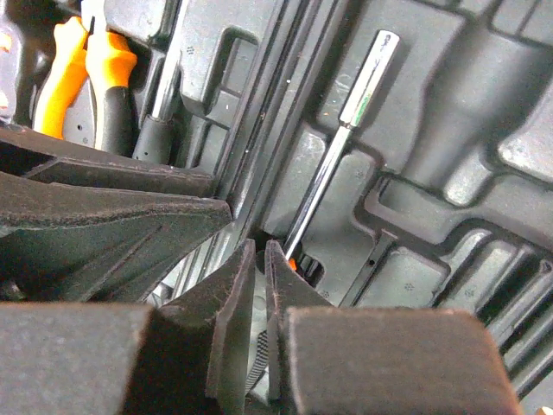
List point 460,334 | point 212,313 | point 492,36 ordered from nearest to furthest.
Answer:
point 460,334 → point 212,313 → point 492,36

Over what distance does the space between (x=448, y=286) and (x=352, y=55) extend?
0.100 meters

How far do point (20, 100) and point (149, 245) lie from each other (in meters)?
0.124

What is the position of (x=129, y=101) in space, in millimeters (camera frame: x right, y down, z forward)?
(-73, -52, 168)

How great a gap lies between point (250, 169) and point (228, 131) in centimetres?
1.9

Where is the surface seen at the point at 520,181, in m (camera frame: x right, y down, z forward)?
(0.088, -0.009, 0.119)

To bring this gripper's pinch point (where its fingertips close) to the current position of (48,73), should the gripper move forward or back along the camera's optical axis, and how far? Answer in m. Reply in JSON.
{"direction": "forward", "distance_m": 0.025}

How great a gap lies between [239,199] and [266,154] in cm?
2.5

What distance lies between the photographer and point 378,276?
14.5cm

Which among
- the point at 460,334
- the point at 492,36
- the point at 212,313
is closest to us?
the point at 460,334

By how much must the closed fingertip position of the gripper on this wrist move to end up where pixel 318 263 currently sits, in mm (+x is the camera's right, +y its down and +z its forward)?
(27, 7, 6)

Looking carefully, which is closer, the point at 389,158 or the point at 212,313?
the point at 212,313

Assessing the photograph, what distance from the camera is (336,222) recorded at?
14.6cm

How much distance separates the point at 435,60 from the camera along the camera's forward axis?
0.118 m

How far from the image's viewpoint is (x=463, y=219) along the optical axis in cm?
13.3

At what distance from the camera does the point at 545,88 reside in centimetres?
10.8

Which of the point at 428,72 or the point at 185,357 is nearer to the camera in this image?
the point at 185,357

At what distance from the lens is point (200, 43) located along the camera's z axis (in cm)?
14.3

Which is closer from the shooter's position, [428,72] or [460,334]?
[460,334]

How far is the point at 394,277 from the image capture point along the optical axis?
14.3cm

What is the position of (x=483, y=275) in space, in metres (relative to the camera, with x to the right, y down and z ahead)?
(0.082, 0.028, 0.131)

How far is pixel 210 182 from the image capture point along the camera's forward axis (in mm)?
153

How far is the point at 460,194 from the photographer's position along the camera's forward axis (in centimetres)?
12.7

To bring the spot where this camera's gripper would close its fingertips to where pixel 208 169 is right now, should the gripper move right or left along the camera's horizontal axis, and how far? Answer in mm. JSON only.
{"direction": "left", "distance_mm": 25}

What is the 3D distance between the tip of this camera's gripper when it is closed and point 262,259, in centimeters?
1.2

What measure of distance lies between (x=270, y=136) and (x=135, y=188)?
58 millimetres
